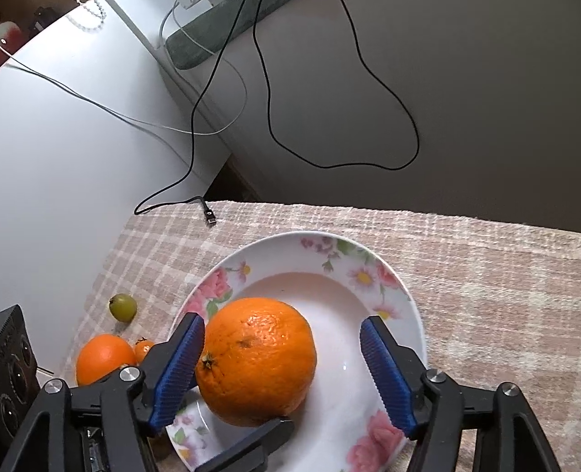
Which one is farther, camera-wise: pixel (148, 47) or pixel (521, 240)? pixel (148, 47)
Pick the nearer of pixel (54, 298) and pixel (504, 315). pixel (504, 315)
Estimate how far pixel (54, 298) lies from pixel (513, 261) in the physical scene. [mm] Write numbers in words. five hundred ninety-three millimetres
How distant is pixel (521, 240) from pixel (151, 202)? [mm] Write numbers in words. five hundred fifty-two millimetres
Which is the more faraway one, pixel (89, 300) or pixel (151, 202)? pixel (151, 202)
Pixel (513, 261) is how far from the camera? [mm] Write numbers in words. one hundred forty-two millimetres
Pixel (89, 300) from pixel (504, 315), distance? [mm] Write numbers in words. five hundred thirteen millimetres
